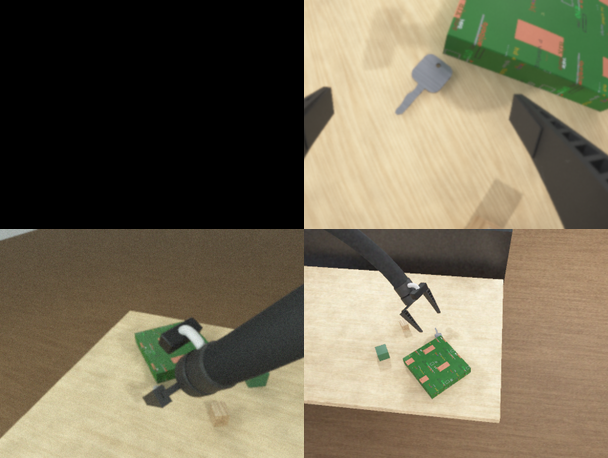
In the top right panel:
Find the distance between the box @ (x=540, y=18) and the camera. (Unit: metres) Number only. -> 0.170
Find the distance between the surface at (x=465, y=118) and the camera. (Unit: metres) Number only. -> 0.179
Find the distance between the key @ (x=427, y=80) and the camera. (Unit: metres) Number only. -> 0.176
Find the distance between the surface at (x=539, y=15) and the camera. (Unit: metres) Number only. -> 0.171
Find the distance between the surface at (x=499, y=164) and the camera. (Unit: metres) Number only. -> 0.176
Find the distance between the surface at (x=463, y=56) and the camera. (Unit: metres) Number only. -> 0.179
